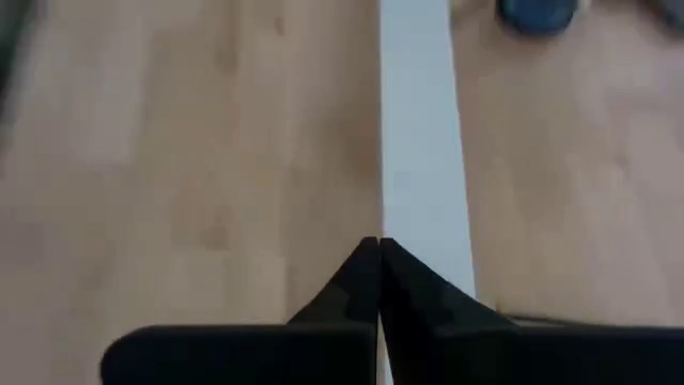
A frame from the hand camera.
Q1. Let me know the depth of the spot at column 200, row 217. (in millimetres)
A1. Looks like 258 millimetres.

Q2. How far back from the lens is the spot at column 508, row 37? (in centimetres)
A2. It's about 30.3 centimetres away.

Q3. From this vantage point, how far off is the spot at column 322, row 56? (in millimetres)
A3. Roughly 301 millimetres.

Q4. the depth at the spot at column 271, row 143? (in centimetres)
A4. I'd estimate 27.6 centimetres.

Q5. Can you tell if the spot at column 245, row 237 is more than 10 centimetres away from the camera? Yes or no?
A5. Yes.

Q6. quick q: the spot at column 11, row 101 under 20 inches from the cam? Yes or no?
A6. Yes.

